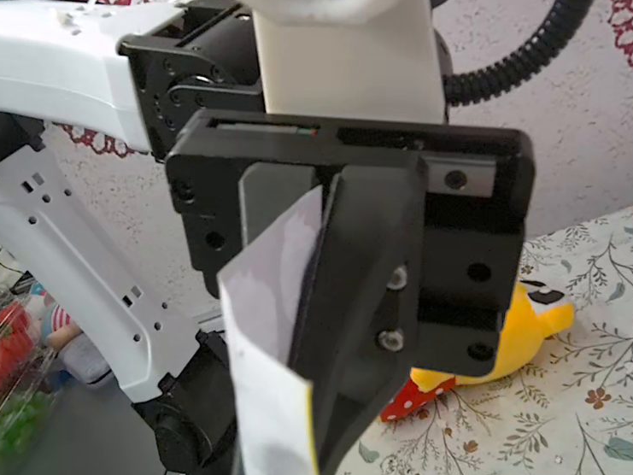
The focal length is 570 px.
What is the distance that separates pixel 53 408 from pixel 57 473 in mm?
142

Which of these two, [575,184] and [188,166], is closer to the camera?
[188,166]

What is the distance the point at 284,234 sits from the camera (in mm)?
121

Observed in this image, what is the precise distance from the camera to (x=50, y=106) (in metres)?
0.298

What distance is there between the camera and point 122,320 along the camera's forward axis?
42.1 cm

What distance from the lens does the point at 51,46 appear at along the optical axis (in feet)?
0.910

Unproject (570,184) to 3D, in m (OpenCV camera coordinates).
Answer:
(0.308, -0.061, 0.711)

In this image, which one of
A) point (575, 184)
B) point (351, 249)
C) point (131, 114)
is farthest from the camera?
point (575, 184)

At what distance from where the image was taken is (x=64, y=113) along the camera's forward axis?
0.966ft

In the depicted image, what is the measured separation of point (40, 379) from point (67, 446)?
121 millimetres

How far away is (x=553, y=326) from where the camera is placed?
0.480 metres

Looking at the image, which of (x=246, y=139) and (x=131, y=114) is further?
(x=131, y=114)

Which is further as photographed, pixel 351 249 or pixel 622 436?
pixel 622 436

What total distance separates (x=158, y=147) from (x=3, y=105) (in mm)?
113

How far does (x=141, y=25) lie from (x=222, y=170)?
0.154m

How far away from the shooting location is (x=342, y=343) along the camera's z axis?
118 millimetres

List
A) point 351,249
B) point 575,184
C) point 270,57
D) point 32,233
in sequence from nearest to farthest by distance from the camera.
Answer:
1. point 351,249
2. point 270,57
3. point 32,233
4. point 575,184

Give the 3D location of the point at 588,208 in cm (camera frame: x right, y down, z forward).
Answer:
(33.5, -3.5, 72.3)

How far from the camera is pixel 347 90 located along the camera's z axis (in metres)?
0.156

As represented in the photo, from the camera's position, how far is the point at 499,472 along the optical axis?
1.468ft

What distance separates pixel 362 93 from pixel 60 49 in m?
0.190

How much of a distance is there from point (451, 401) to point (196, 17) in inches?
15.15

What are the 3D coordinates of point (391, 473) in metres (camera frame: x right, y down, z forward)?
(0.062, 0.185, 0.486)
